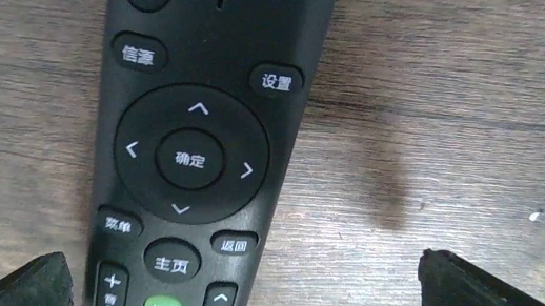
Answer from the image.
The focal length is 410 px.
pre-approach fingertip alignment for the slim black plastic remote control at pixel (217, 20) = Left: 5 millimetres, then up: 58 millimetres
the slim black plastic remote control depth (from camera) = 70 millimetres
